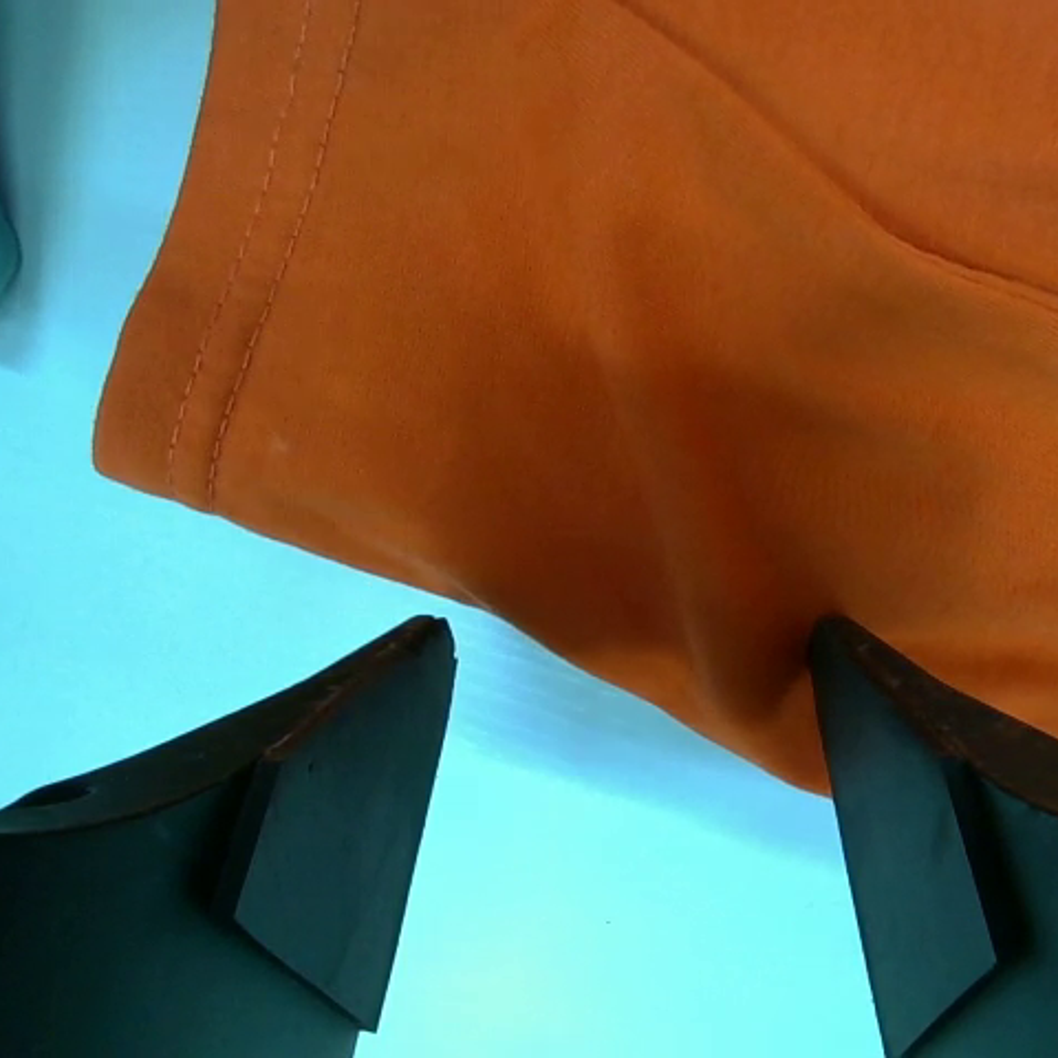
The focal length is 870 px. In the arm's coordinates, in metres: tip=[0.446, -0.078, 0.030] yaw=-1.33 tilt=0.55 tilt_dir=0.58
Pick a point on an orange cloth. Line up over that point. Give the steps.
Orange cloth: pixel (666, 331)
Going straight down, the gripper lands at: (636, 617)
Gap right in the image ≈ 0.006 m
Gap up in the image ≈ 0.051 m
Image right, in the arm's axes = (cos(yaw), sin(yaw)) = (cos(-1.33), sin(-1.33)) = (0.238, -0.971)
Image up, in the arm's axes = (-sin(yaw), cos(yaw)) = (0.971, 0.238)
Move = gap right * image right + gap up * image up = 0.006 * (0.238, -0.971) + 0.051 * (0.971, 0.238) = (0.051, 0.006) m
Goal = tip + move = (0.446, -0.078) + (0.051, 0.006) = (0.497, -0.072) m
Length of the move = sqrt(0.051^2 + 0.006^2) = 0.051 m
Lined up before the move (within 0.02 m)? 0.051 >= 0.02, so no
